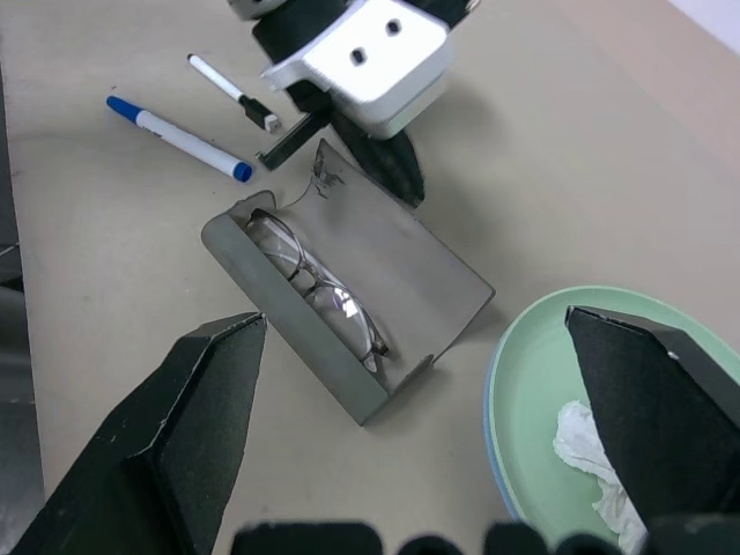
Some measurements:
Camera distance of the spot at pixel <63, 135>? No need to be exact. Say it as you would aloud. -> Thirty-four centimetres
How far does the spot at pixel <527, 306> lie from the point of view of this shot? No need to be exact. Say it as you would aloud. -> Thirty-one centimetres
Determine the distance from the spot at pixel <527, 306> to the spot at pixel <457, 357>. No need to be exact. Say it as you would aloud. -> Seven centimetres
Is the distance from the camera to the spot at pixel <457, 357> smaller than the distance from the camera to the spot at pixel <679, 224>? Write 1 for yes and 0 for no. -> 1
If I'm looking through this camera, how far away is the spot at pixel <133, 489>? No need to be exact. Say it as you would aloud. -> Six centimetres
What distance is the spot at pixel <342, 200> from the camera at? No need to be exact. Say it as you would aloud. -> Thirty-two centimetres
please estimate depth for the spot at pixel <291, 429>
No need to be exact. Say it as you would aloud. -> Twenty-four centimetres
